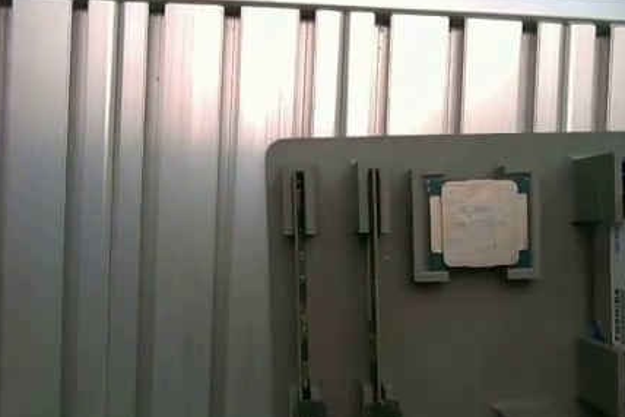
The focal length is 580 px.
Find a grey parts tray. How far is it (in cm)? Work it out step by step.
Location: (472, 337)
Edges: (272, 309), (590, 301)
Span in pixels = sqrt((590 - 272)^2 + (309 - 301)^2) = 318 px
Actual span: about 16.7 cm
Depth = focal length * actual span / span in pixels = 580 * 16.7 / 318 = 30.5 cm
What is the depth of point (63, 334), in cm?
30.3
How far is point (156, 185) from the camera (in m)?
0.305
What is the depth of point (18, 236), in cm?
30.1
